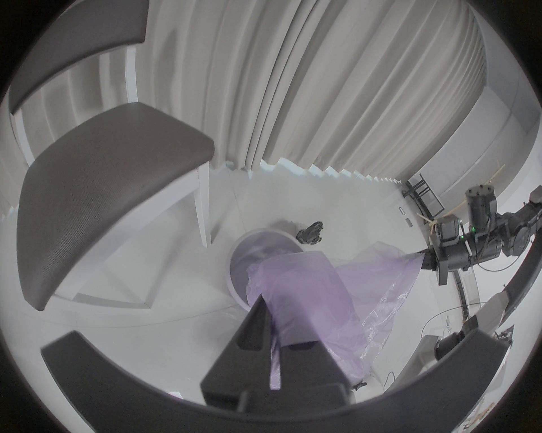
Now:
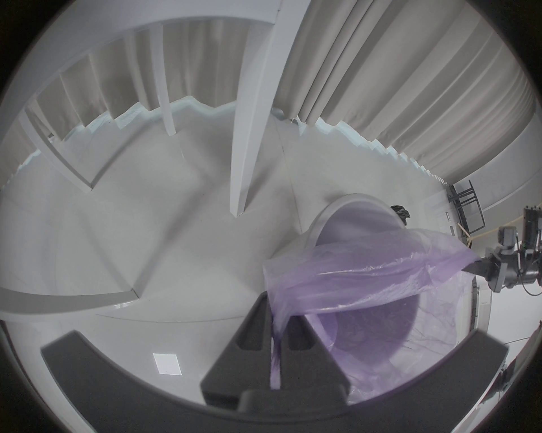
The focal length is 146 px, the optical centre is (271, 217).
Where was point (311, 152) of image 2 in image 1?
[256, 192]
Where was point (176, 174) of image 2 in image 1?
[164, 224]
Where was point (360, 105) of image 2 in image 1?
[294, 143]
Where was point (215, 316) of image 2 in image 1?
[202, 312]
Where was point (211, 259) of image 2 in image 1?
[195, 276]
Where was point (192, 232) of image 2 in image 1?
[181, 261]
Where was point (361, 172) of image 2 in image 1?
[299, 198]
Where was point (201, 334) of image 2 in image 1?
[194, 326]
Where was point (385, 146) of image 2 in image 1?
[323, 169]
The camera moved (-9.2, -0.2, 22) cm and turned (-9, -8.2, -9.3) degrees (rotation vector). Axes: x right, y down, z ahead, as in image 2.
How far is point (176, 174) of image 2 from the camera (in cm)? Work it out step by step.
Same point in image 1: (164, 224)
Lens distortion: too large to triangulate
Depth by eye ≈ 35.8 cm
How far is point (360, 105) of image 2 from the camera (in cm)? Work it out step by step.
Same point in image 1: (294, 143)
Lens distortion: too large to triangulate
Depth by eye ≈ 55.1 cm
